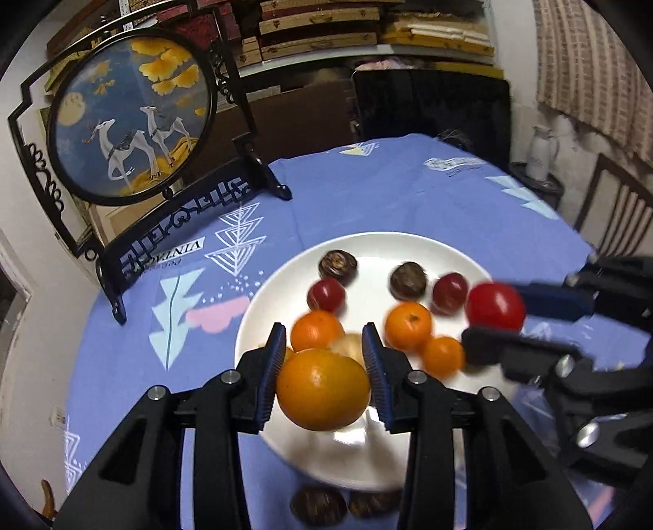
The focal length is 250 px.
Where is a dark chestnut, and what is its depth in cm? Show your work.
Position in the image: (409, 280)
Opposite edges: (389, 280), (427, 280)
Size in pixels = 427 - 389 = 38 px
True size ~ 3.8 cm
Depth = focal length * true size / size in pixels = 250 * 3.8 / 38 = 25.0 cm
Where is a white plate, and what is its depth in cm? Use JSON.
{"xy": [357, 457], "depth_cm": 14.8}
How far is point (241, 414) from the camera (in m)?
0.06
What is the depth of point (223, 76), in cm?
31.8
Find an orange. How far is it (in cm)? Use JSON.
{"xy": [323, 387], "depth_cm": 8.2}
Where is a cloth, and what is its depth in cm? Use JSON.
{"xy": [413, 183], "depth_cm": 40.7}
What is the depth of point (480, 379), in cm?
17.0
